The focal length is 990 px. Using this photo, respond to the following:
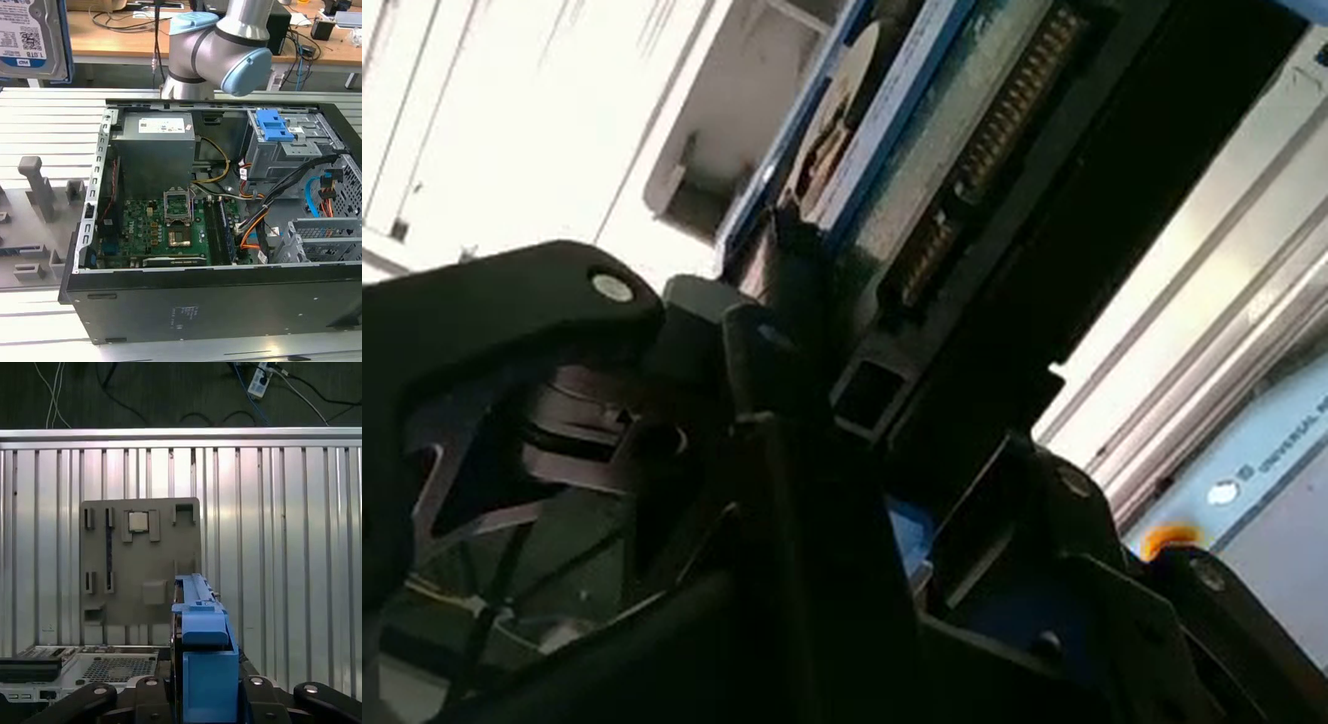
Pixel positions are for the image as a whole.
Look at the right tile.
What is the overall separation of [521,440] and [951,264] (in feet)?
0.17

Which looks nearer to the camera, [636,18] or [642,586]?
[642,586]

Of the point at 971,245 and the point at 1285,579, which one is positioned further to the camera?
the point at 1285,579

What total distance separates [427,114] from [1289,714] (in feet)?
1.70

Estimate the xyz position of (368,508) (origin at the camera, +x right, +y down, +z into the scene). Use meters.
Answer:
(-0.034, 0.010, 0.069)

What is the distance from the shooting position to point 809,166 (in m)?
0.19

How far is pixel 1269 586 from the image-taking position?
0.64 m

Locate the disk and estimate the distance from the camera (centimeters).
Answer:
(1012, 110), 11.3 centimeters

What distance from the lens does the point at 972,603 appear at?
4.74 inches

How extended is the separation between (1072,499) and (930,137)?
5.1 centimetres

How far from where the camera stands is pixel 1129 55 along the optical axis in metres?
0.10

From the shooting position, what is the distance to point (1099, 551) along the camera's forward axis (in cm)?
11.5

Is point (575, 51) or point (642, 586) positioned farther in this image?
point (575, 51)

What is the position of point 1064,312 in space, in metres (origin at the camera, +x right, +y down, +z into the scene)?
(0.026, -0.006, 0.117)

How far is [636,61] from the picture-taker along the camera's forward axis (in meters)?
0.50

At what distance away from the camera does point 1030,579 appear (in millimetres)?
113

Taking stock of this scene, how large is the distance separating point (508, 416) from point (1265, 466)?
568 mm

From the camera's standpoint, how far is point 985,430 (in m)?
0.12
